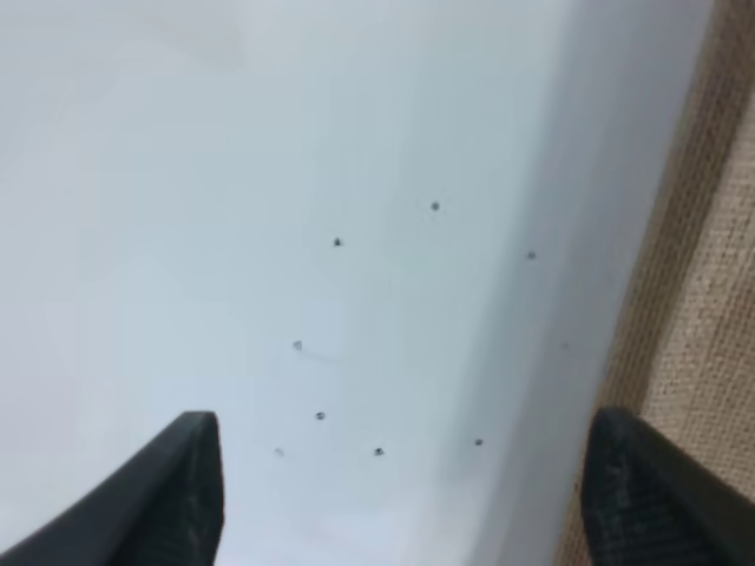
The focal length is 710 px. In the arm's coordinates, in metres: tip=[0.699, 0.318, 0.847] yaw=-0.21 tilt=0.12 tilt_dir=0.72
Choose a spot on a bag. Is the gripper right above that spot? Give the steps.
Bag: at (708, 308)
Going straight down, the gripper lands at: (368, 277)
Error right in the picture ~ 0.087 m
Error up in the picture ~ 0.002 m
Picture right, in the arm's axes = (cos(yaw), sin(yaw)) = (cos(-0.21), sin(-0.21)) = (0.978, -0.208)
Picture up, in the arm's axes = (-sin(yaw), cos(yaw)) = (0.208, 0.978)
Move = error right * picture right + error up * picture up = 0.087 * (0.978, -0.208) + 0.002 * (0.208, 0.978) = (0.086, -0.016) m
Goal = tip + move = (0.699, 0.318) + (0.086, -0.016) = (0.785, 0.302) m
Distance to move = sqrt(0.086**2 + (-0.016)**2) = 0.087 m
Lined up (within 0.02 m)? 0.087 >= 0.02, so no
